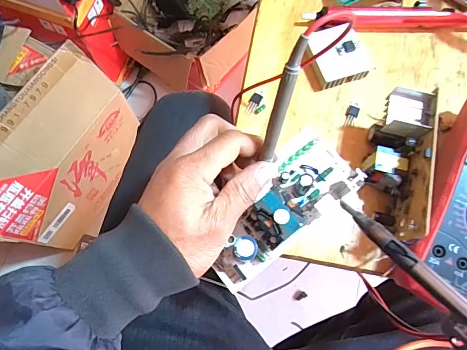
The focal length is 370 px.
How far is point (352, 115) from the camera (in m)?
0.34
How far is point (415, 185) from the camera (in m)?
0.28
